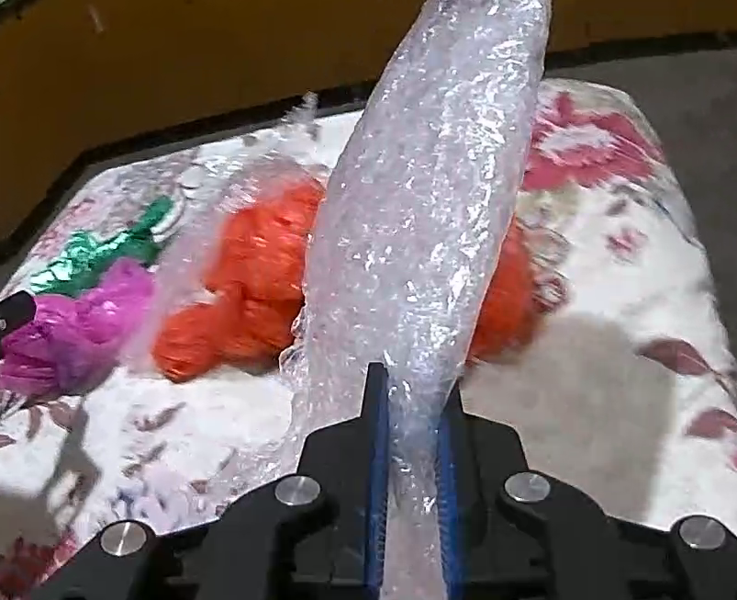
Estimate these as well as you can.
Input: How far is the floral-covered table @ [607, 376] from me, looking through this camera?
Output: 9.1 in.
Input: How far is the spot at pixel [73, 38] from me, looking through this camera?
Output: 64.6 in.
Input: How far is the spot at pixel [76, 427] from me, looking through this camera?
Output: 12.0 in.
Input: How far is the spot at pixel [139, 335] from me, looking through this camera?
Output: 13.0 in.
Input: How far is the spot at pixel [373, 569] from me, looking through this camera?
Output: 2.7 in.
